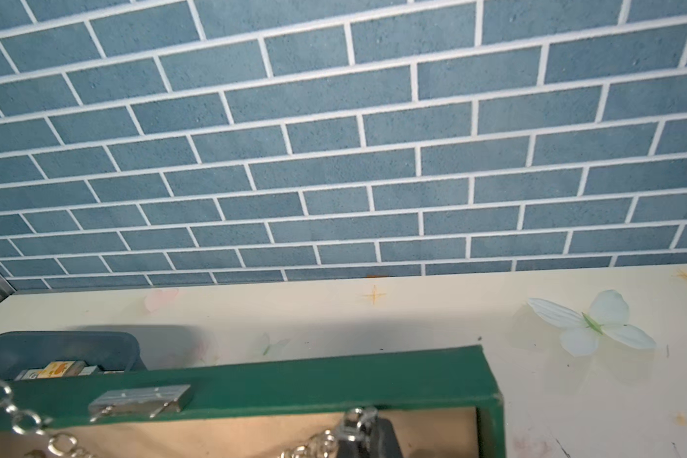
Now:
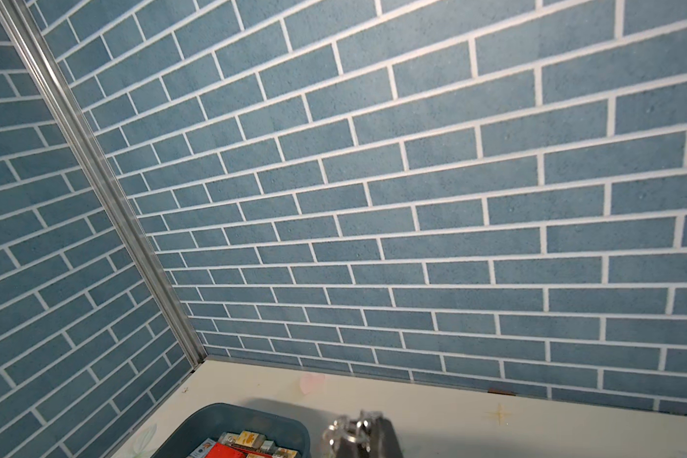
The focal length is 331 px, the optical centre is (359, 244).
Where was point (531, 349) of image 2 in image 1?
[405, 226]
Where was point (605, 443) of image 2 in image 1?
[470, 303]
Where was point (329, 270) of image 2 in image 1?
[165, 146]
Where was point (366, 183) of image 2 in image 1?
[195, 2]
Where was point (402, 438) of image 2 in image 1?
[270, 336]
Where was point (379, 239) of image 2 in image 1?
[225, 93]
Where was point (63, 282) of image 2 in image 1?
out of view
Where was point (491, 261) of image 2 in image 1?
[360, 116]
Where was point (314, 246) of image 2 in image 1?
[138, 110]
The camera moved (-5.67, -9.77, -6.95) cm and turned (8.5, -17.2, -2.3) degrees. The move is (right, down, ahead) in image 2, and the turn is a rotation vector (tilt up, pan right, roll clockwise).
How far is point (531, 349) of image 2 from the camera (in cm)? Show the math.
In image 1: (405, 226)
Lens distortion: small, but non-square pixels can throw off triangulation
Depth by eye ≈ 47.8 cm
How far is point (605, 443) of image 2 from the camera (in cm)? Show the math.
In image 1: (470, 303)
Lens distortion: small, but non-square pixels can throw off triangulation
Depth by eye ≈ 41.4 cm
